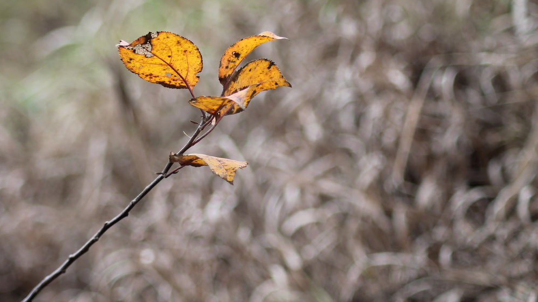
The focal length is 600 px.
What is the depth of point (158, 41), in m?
0.334
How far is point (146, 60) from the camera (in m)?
0.340
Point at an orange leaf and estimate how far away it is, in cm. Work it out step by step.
Pixel: (163, 59)
Endpoints: (117, 47), (202, 69)
Apparent size = √((202 − 117)² + (69 − 47)²) = 88 px
Actual size ≈ 5.0 cm
Distance = focal length × actual size ÷ apparent size = 600 × 5.0 ÷ 88 = 34.1 cm
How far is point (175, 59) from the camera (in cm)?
34.5
